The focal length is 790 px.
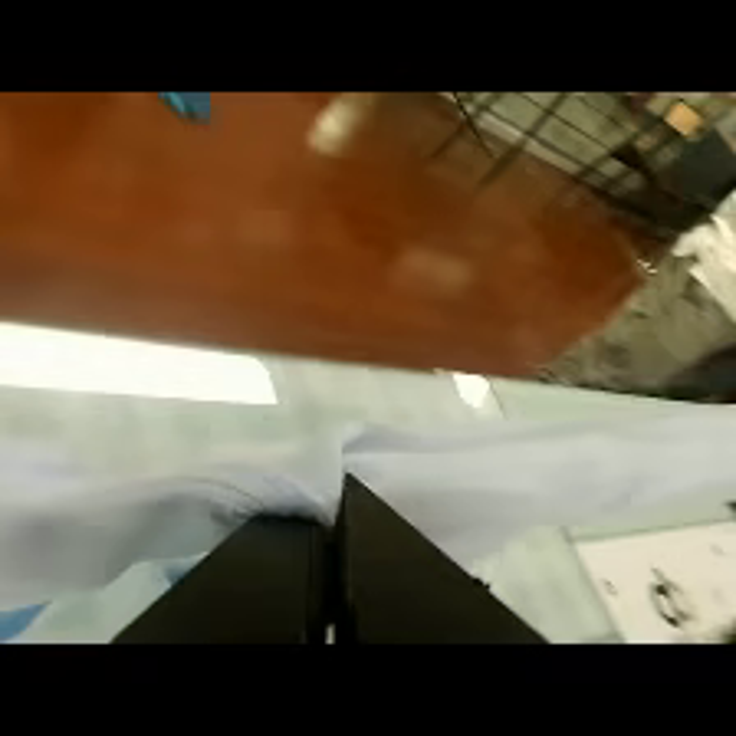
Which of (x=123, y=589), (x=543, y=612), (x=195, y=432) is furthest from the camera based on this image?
(x=543, y=612)

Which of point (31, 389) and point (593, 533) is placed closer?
point (31, 389)

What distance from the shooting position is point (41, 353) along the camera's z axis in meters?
0.665

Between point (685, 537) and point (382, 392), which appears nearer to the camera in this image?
point (382, 392)

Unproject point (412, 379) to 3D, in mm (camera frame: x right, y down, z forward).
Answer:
(89, -2, 1017)

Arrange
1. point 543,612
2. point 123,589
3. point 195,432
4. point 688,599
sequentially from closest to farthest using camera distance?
point 123,589
point 195,432
point 543,612
point 688,599

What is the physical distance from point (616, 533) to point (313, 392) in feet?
1.776

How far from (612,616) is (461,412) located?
324mm

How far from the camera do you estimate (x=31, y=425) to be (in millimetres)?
626

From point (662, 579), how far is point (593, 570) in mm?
169

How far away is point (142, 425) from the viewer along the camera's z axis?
0.699 m

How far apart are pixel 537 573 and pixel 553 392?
1.218 ft

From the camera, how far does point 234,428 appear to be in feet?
2.522

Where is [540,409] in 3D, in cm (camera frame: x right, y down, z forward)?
(29.8, 4.3, 119.1)

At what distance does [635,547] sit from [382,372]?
484mm

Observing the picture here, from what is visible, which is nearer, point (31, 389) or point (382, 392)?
point (31, 389)

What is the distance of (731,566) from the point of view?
130.9 cm

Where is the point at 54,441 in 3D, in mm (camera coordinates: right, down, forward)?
(-232, 49, 635)

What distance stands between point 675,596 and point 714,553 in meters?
0.211

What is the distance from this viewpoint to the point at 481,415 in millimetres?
1075

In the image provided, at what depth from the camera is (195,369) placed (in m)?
0.776

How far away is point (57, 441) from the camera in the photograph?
2.084ft

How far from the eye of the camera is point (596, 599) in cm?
101.2
